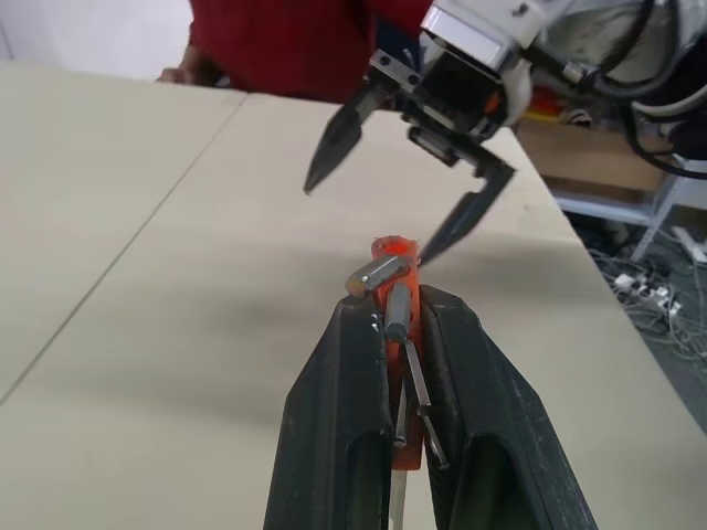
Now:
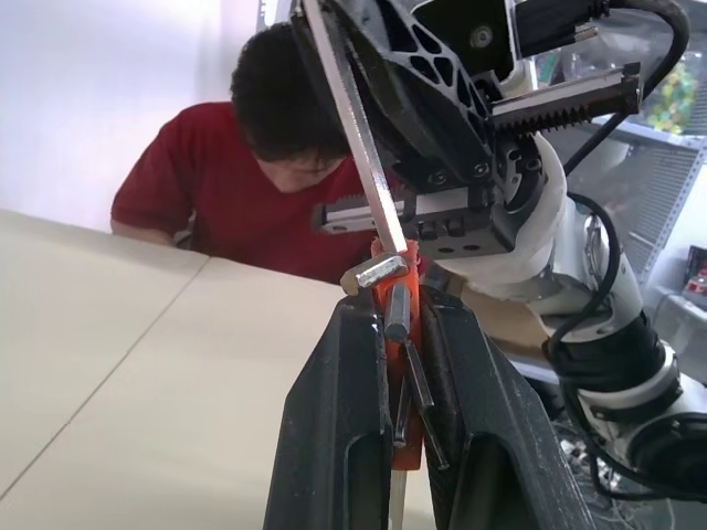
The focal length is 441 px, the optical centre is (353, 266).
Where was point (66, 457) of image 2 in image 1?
[148, 255]
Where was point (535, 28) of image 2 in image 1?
out of view
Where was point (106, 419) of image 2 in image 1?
[176, 227]
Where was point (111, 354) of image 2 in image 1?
[170, 179]
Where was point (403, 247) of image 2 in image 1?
moved
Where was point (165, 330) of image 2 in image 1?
[216, 158]
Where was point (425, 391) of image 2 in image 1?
on the gripper
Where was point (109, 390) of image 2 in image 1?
[175, 206]
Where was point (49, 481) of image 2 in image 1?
[138, 271]
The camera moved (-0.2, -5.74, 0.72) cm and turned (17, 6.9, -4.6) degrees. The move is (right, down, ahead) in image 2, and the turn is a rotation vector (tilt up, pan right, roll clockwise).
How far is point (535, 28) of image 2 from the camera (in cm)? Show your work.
Match in image 1: out of view, so can't triangulate
Depth: about 15.7 cm
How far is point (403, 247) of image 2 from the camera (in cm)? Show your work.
Match in image 1: it moved, so can't triangulate
Depth: about 9.2 cm
